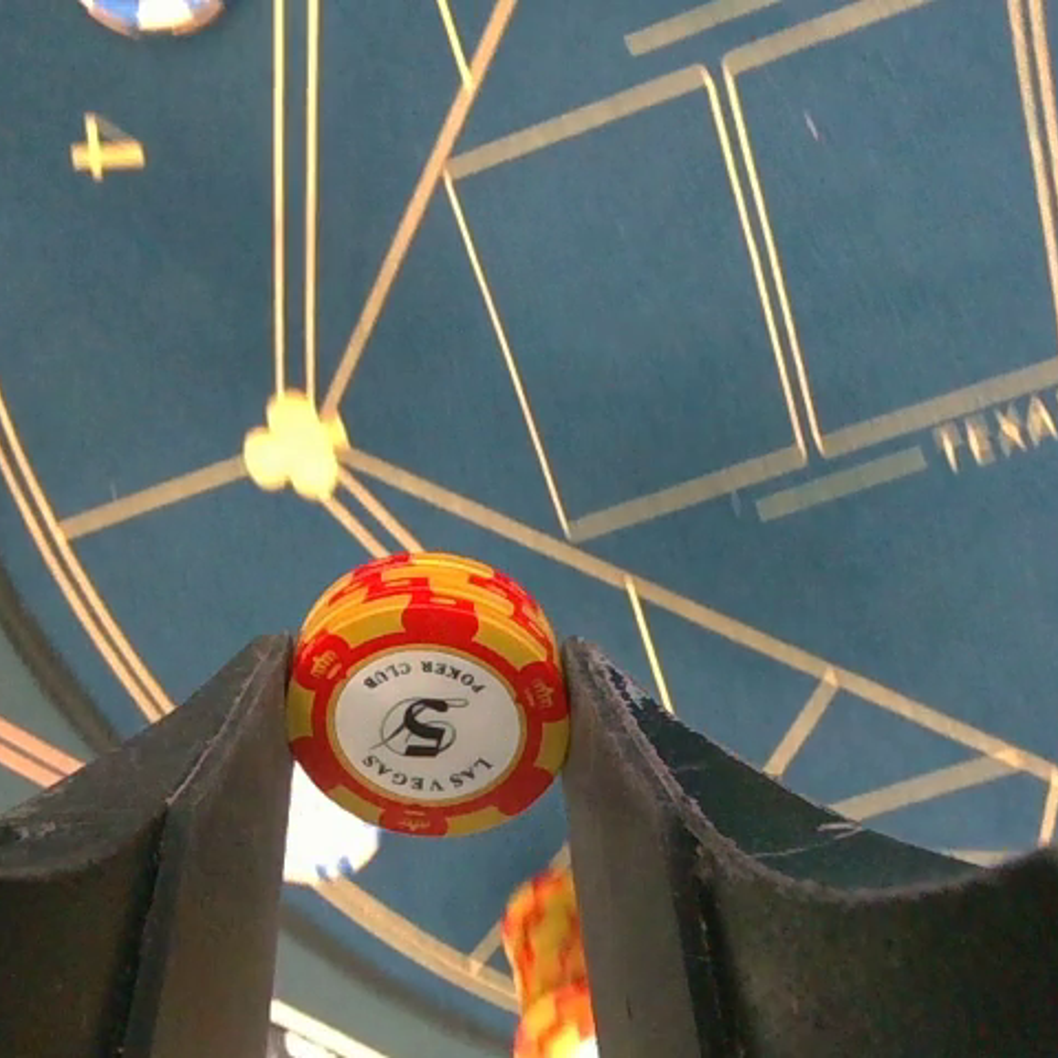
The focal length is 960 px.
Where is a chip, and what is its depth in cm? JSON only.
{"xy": [424, 699], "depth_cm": 13.1}
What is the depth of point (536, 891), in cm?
26.7
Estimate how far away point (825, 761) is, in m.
0.256
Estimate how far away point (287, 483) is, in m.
0.232
